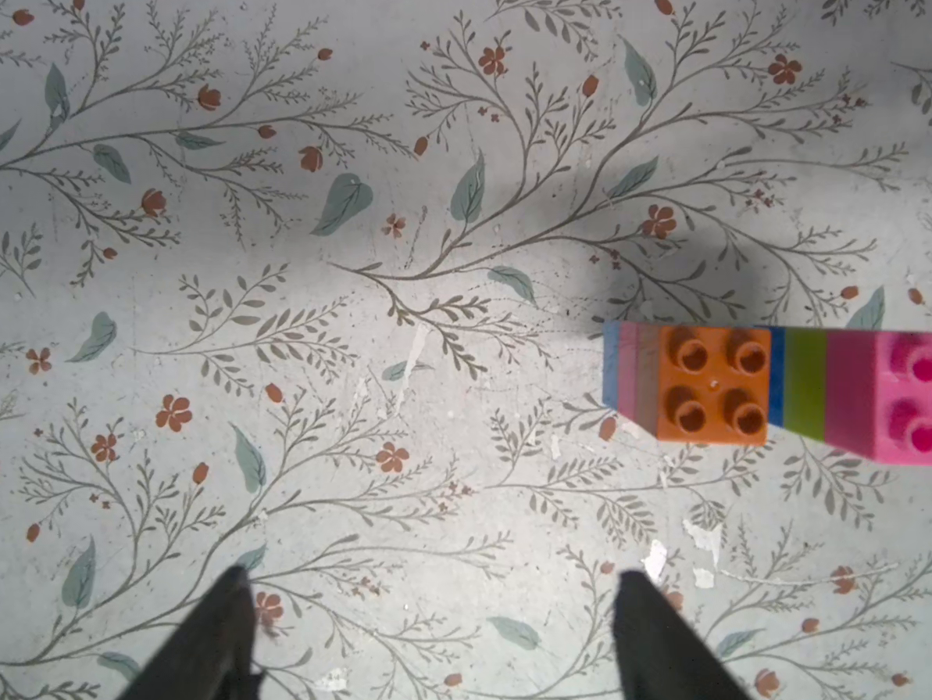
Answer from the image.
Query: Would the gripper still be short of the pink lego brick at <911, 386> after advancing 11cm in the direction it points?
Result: no
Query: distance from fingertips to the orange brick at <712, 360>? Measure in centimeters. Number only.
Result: 10.0
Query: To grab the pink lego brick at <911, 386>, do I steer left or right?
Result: right
